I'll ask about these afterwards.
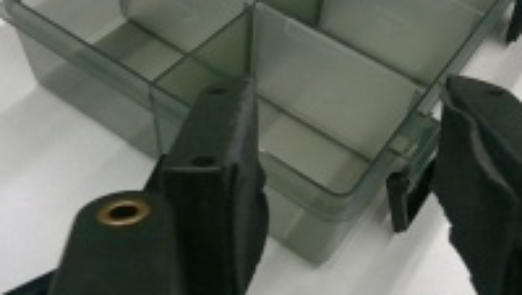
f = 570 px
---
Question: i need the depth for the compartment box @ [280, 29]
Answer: 0.186 m

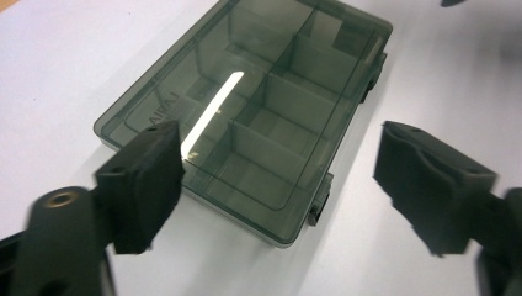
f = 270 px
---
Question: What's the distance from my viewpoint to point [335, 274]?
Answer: 0.174 m

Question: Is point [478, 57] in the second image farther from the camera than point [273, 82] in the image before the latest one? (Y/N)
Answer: Y

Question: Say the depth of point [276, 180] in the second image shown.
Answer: 0.196 m

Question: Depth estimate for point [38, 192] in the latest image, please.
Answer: 0.181 m

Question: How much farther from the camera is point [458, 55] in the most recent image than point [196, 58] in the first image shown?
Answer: 0.104 m

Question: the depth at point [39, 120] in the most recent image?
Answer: 0.205 m

